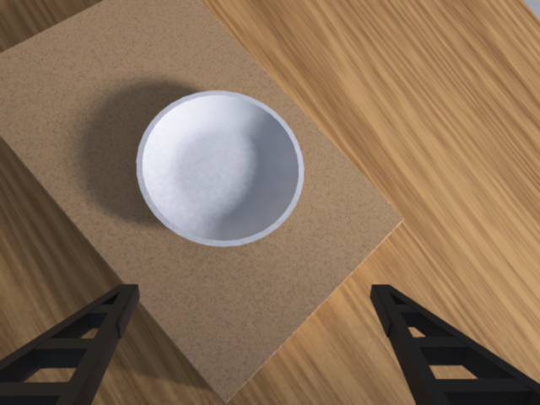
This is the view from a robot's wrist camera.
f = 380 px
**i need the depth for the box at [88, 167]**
20.7 centimetres from the camera.

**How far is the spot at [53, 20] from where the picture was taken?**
The spot at [53, 20] sits about 26.1 centimetres away.

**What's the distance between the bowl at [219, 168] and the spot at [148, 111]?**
About 5.4 centimetres.

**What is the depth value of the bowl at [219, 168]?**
21.7 centimetres from the camera.

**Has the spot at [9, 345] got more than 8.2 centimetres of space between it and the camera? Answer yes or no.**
Yes

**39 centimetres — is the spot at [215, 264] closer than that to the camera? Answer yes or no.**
Yes

